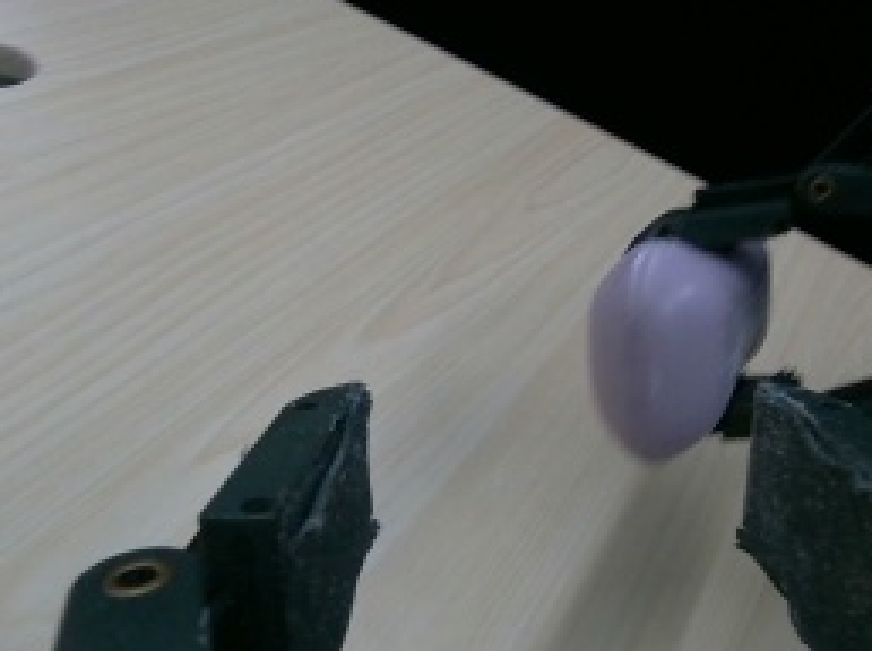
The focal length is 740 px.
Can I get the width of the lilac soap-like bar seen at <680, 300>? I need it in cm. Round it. 4 centimetres
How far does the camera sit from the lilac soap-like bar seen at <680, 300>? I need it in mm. 164 millimetres
